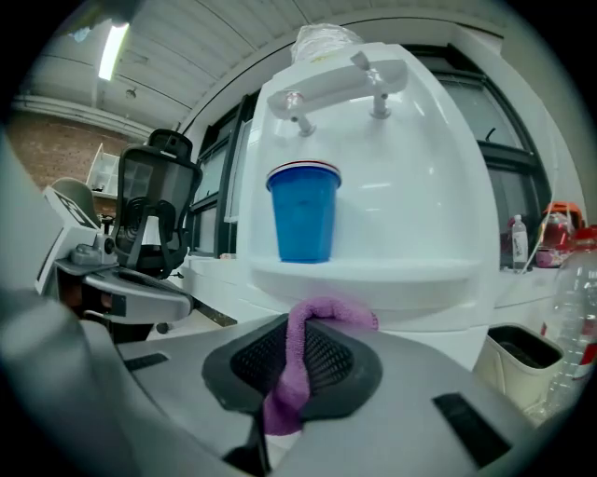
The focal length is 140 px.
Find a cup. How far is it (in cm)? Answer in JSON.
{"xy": [303, 215], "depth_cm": 10.6}
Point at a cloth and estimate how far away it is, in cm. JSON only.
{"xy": [299, 364], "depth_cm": 9.0}
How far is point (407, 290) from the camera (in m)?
0.073
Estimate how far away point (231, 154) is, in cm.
126.2
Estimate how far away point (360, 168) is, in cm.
14.2
